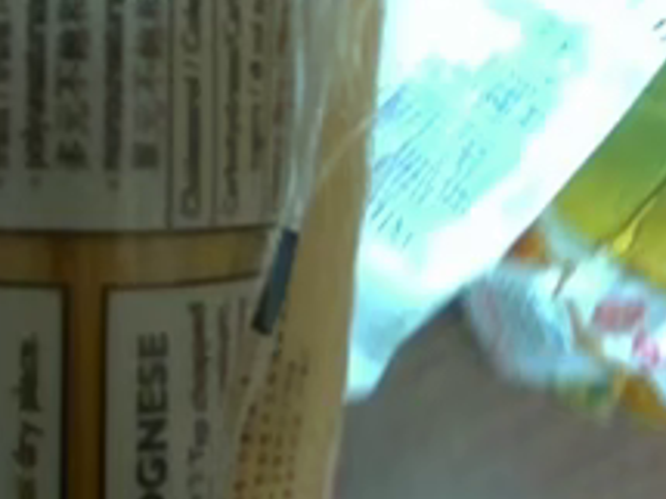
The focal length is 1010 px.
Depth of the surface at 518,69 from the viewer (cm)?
22.6 cm
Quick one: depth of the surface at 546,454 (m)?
0.279 m
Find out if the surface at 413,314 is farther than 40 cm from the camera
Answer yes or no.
no
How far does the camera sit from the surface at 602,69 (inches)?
9.0 in
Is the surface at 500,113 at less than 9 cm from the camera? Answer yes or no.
no
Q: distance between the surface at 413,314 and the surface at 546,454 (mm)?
64 mm
